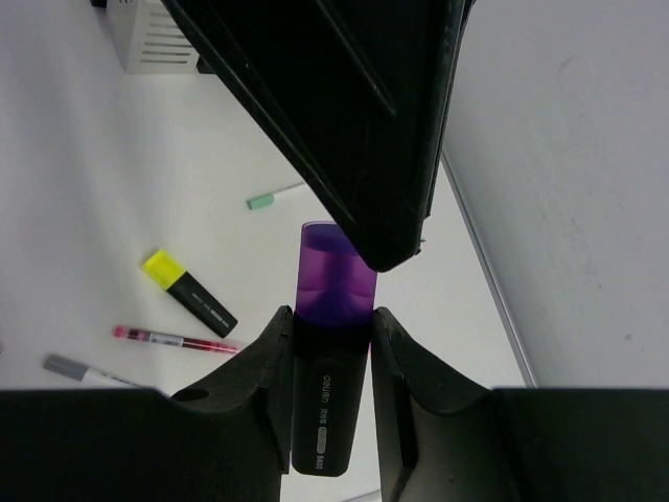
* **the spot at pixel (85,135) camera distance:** 401 mm.
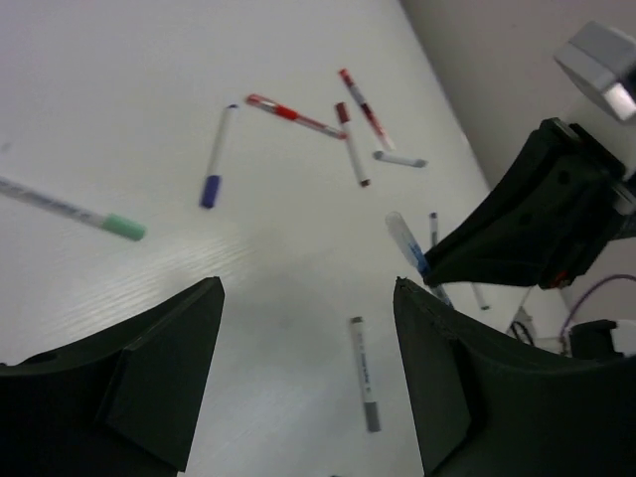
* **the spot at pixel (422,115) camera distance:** 706 mm.
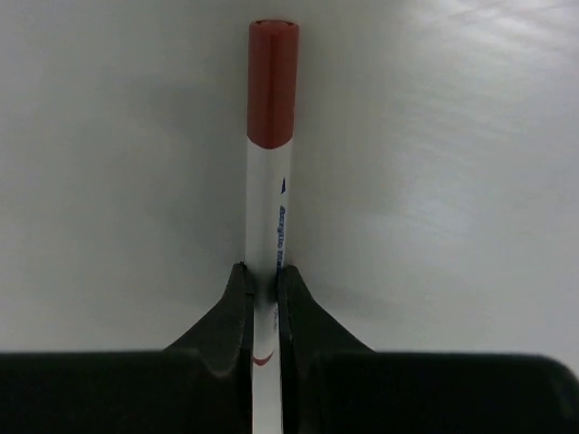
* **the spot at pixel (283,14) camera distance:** 104 mm.
